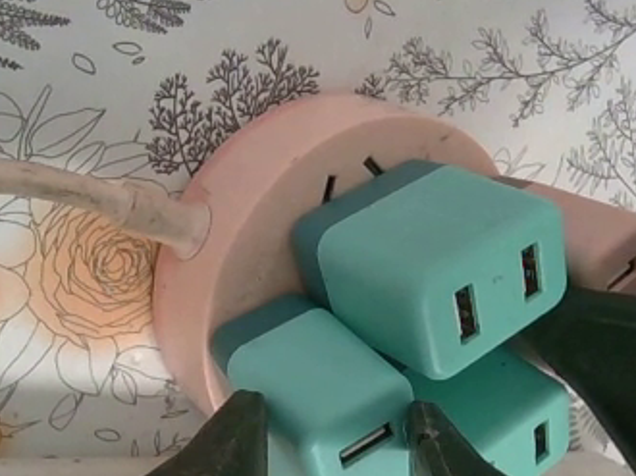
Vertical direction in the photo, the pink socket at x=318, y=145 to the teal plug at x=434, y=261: down.
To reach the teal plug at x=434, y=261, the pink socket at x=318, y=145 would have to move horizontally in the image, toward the right.
